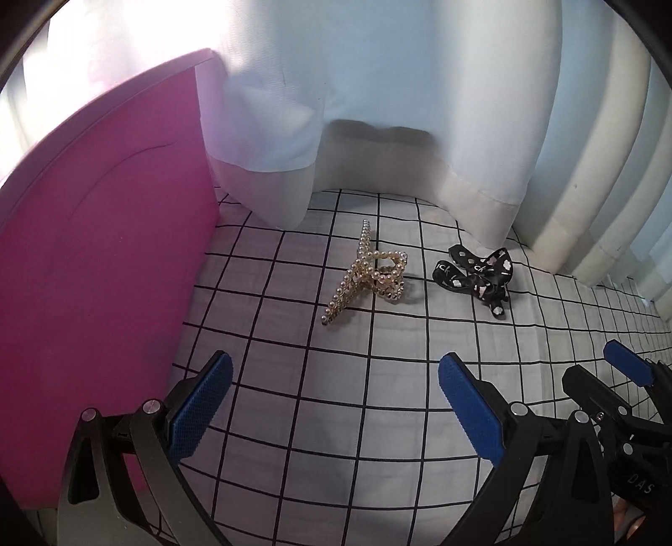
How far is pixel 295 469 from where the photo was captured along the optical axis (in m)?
0.141

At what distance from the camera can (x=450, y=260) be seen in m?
0.245

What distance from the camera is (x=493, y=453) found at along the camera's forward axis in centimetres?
5.3

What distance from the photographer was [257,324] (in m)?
0.203

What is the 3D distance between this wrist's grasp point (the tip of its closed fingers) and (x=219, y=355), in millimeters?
59

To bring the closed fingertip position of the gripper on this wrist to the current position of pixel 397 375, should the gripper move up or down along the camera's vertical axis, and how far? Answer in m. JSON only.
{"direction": "down", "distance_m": 0.037}

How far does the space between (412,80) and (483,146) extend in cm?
9.8

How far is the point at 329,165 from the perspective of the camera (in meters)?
0.280

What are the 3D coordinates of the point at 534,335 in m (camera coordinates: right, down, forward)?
(0.198, 0.055, 0.196)

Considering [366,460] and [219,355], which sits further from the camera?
[366,460]

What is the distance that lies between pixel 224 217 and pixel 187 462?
252 millimetres

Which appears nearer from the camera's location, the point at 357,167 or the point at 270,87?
the point at 270,87

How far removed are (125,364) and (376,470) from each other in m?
0.178

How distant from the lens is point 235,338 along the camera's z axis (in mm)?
195

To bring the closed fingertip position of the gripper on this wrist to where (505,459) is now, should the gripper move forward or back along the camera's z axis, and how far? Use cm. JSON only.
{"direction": "back", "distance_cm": 8.7}

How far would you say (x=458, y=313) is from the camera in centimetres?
21.1

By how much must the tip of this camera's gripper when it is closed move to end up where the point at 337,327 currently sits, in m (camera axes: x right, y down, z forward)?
(0.002, 0.003, 0.073)

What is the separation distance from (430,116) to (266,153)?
171 millimetres

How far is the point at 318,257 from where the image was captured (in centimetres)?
24.3

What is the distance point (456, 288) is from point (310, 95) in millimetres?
211

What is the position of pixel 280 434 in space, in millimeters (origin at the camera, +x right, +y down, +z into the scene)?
(-39, 109, 155)

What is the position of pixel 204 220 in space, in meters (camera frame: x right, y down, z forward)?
(-0.132, -0.059, 0.229)

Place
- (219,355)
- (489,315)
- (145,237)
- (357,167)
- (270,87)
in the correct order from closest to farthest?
1. (219,355)
2. (145,237)
3. (270,87)
4. (489,315)
5. (357,167)

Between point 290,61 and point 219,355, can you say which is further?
point 290,61

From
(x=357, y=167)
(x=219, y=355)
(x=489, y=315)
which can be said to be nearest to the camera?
(x=219, y=355)

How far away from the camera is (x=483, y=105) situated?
0.148 m

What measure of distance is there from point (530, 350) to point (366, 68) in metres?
0.317
